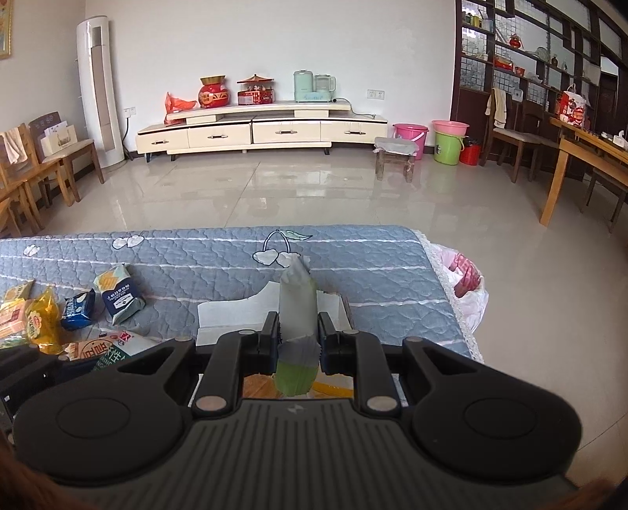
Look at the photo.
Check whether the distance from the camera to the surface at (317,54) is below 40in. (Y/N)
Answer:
N
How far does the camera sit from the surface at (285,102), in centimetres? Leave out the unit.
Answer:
225.9
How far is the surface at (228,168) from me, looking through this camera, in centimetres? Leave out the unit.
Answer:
225.0
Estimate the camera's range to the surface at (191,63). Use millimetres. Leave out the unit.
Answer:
2182
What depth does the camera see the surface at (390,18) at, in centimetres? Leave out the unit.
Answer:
190.1
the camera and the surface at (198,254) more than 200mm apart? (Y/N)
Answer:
Y
